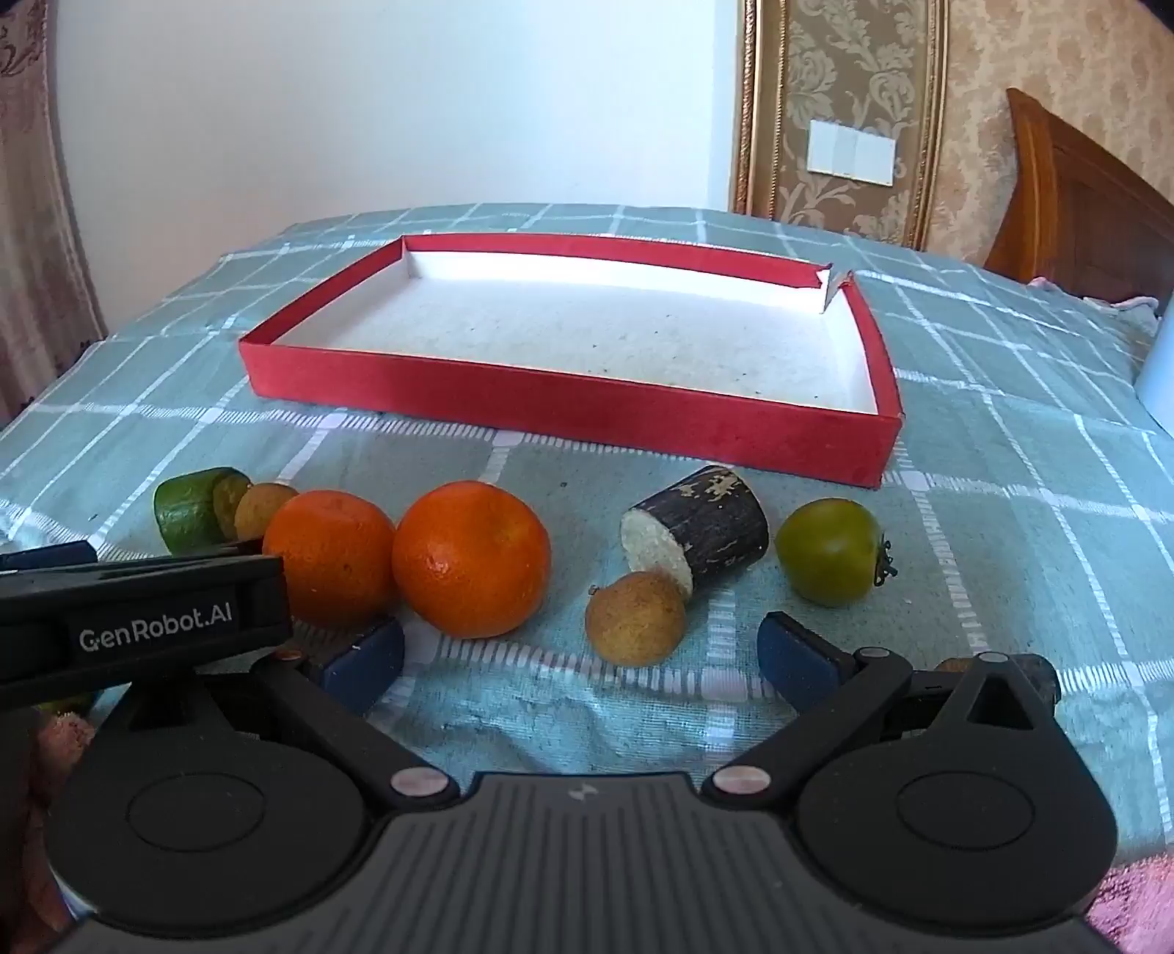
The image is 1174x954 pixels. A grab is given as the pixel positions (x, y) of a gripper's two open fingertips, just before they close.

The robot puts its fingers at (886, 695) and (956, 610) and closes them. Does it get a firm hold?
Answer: No

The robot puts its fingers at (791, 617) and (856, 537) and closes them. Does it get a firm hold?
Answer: Yes

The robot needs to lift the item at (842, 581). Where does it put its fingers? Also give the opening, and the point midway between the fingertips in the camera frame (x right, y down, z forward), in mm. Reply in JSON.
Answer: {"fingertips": [[756, 496], [925, 641]], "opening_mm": 78, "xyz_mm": [83, 24, 163]}

